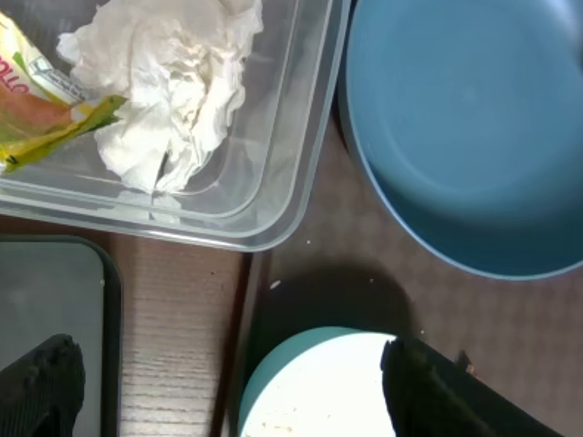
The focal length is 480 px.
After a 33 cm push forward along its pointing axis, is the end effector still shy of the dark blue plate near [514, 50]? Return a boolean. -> False
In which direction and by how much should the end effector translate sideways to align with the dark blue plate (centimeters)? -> Right by 17.5 cm.
